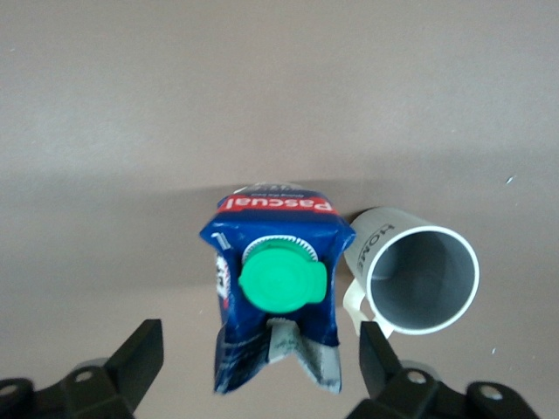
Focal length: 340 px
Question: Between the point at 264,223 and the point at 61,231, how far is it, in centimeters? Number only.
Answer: 27.2

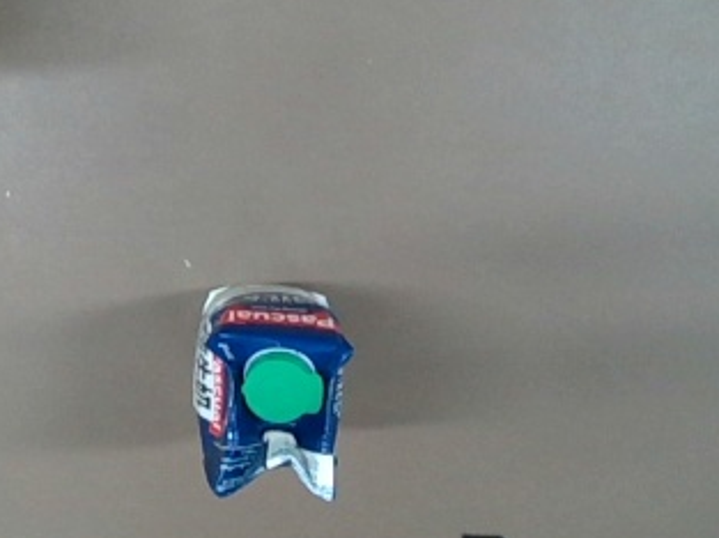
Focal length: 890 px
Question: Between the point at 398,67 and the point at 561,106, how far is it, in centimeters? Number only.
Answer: 11.0

